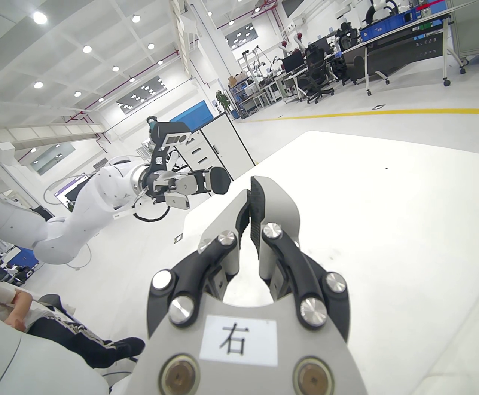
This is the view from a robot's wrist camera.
the white label at (230, 339) len - 2.1 cm
